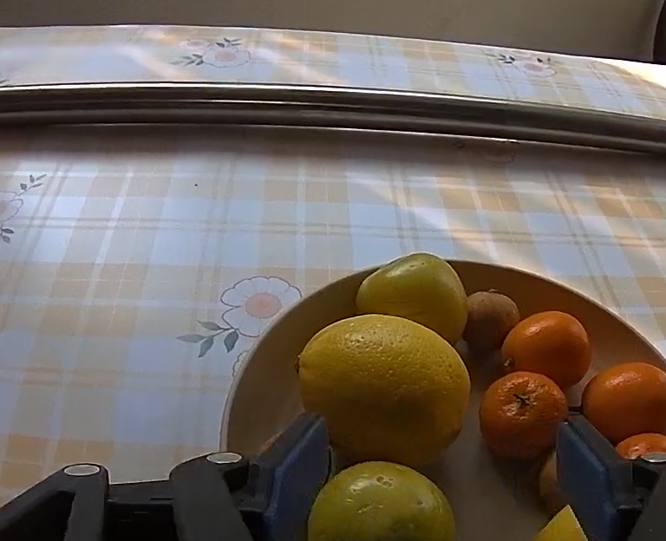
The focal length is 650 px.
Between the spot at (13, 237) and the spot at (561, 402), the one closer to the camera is the spot at (561, 402).
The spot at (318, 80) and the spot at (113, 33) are 21 centimeters apart.
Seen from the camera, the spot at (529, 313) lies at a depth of 29 centimeters.
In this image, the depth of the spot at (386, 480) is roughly 19 centimeters.
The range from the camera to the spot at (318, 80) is 48 centimeters.
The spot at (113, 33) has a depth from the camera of 53 centimeters.
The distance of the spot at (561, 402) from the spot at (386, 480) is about 9 centimeters.
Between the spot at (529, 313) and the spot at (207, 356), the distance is 15 centimeters.
